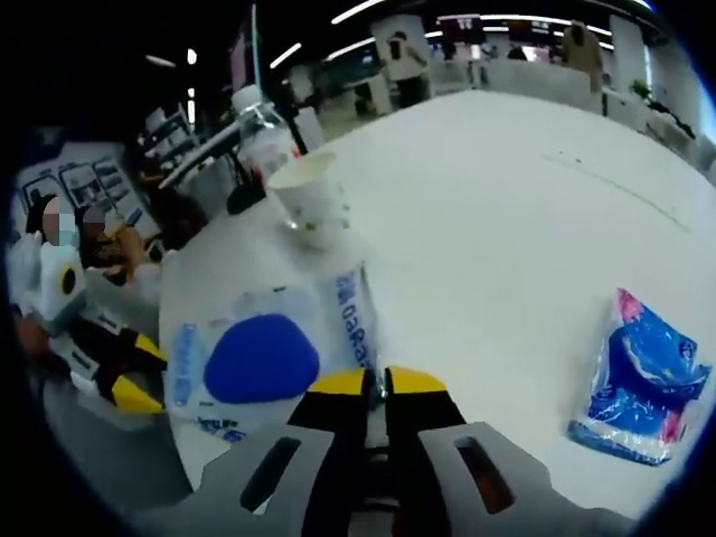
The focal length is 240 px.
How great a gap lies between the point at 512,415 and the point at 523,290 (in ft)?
0.28

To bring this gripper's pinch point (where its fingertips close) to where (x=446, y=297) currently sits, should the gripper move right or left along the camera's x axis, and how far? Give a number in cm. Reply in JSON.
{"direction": "right", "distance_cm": 4.3}

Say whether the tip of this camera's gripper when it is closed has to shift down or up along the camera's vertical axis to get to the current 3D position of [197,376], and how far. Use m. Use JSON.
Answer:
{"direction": "down", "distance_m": 0.044}

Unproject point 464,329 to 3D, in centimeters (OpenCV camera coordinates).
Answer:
(6.0, 4.2, 13.7)

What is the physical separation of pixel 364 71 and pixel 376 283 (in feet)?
14.49

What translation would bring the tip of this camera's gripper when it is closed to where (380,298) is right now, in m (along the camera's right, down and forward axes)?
(-0.003, -0.029, 0.045)

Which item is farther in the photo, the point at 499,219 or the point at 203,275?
the point at 203,275

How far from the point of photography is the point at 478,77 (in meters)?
2.07

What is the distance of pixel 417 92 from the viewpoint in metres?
2.45

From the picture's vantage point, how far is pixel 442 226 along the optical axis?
0.21 meters

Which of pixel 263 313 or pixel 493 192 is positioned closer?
pixel 263 313

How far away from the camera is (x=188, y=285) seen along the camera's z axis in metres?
0.27

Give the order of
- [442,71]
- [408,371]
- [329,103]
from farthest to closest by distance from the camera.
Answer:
[329,103], [442,71], [408,371]

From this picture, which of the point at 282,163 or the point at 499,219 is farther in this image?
the point at 282,163

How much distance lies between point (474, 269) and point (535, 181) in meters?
0.16

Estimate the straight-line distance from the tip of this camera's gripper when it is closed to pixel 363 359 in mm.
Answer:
17

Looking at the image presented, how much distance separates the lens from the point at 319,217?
0.20m

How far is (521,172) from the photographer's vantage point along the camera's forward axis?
23.5 cm

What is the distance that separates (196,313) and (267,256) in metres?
0.12

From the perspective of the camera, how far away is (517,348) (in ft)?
0.38

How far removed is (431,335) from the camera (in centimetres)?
14.2

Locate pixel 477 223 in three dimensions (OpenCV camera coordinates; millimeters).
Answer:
(98, -36, 198)

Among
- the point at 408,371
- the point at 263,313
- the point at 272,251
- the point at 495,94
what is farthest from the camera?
the point at 495,94

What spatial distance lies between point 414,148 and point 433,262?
0.842 feet

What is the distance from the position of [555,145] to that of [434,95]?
2.71 metres

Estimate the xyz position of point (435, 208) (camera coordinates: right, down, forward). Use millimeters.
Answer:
(67, -54, 228)

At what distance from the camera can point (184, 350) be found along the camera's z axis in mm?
162
